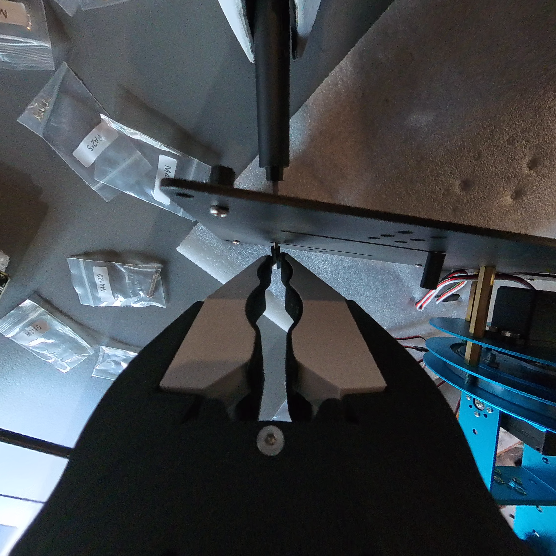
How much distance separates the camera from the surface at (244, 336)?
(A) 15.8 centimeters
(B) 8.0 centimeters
B
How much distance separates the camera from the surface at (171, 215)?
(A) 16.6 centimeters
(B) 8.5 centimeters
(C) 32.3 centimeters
A
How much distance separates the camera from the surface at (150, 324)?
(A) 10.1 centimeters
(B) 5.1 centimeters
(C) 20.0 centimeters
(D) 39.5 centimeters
C
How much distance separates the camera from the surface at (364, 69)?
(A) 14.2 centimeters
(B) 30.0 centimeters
A
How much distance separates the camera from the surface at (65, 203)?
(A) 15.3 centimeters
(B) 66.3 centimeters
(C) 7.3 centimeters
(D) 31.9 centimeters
A
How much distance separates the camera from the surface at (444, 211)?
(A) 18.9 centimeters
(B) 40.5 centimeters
A
